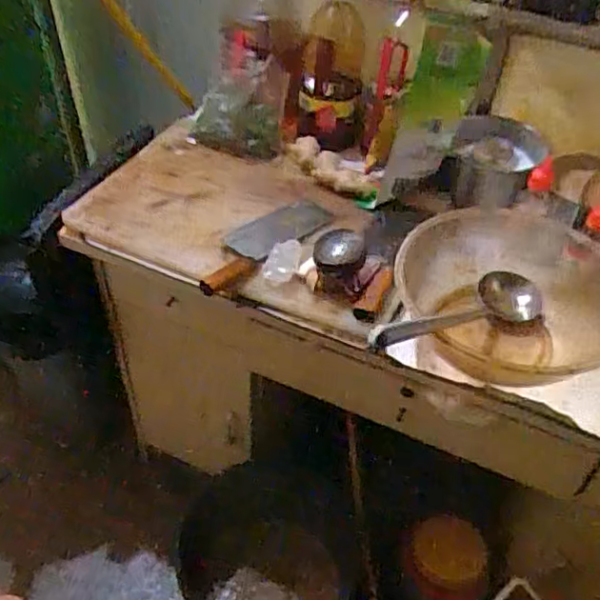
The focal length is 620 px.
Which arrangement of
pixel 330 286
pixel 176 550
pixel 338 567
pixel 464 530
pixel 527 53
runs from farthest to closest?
pixel 176 550
pixel 338 567
pixel 464 530
pixel 527 53
pixel 330 286

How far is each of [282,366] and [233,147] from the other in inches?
16.58

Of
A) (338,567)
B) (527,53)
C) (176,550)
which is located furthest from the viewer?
(176,550)

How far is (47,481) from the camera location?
155.9 cm

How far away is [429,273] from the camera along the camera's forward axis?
0.909 m

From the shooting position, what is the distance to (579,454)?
80.9 centimetres

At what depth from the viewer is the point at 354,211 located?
3.317ft

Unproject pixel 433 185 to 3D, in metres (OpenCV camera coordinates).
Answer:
(0.223, -0.191, 1.049)

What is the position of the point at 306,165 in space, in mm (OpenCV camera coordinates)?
(11, -239, 1113)

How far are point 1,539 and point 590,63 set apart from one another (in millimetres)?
1631

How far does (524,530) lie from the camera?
1.076 metres

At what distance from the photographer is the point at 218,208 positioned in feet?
3.376

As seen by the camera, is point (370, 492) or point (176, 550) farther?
point (176, 550)

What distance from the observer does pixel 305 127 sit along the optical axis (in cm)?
114.2

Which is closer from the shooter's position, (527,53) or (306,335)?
(306,335)

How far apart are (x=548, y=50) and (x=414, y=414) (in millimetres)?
619

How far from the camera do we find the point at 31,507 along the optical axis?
5.103 feet

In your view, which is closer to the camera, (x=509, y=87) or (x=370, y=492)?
(x=509, y=87)

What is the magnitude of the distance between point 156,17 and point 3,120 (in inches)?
16.97

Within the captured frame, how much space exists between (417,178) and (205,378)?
1.749 ft

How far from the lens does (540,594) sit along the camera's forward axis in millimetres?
1085

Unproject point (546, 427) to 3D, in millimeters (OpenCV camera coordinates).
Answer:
(316, 163, 804)

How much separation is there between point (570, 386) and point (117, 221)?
2.273 ft
